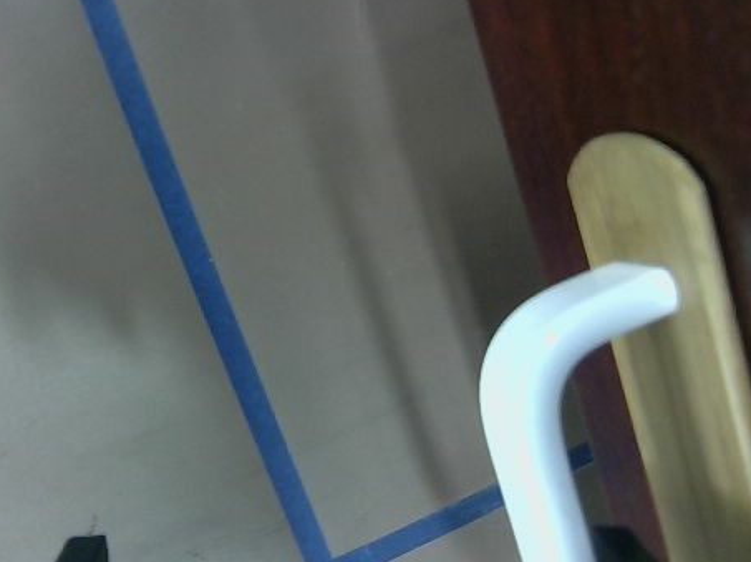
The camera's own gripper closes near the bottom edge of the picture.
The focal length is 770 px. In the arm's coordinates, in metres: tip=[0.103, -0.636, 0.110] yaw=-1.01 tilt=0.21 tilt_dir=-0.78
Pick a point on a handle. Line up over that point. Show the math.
Handle: at (534, 352)
Going straight down, the gripper lands at: (250, 415)
Error right in the picture: about 0.026 m
Error up in the picture: about 0.045 m
Picture right, in the arm's axes = (cos(yaw), sin(yaw)) = (cos(-1.01), sin(-1.01)) = (0.532, -0.847)
Picture up, in the arm's axes = (-sin(yaw), cos(yaw)) = (0.847, 0.532)
Move = error right * picture right + error up * picture up = 0.026 * (0.532, -0.847) + 0.045 * (0.847, 0.532) = (0.052, 0.002) m
Goal = tip + move = (0.103, -0.636) + (0.052, 0.002) = (0.155, -0.634) m
Length of the move = sqrt(0.052^2 + 0.002^2) = 0.052 m
Lined up before the move (within 0.02 m)? 0.052 >= 0.02, so no
